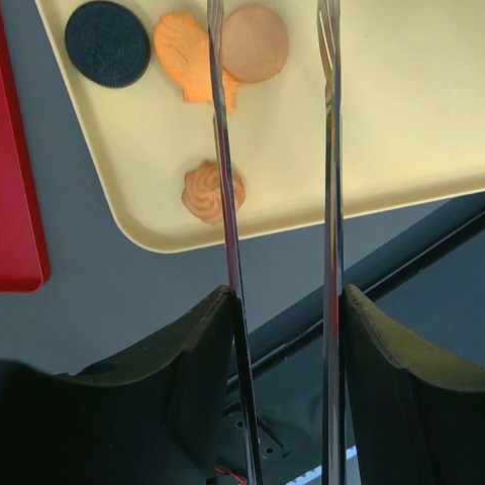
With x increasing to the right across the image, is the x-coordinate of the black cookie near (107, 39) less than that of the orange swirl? yes
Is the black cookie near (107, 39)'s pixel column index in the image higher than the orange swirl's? no
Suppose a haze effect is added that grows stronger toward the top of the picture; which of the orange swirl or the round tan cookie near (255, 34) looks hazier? the round tan cookie
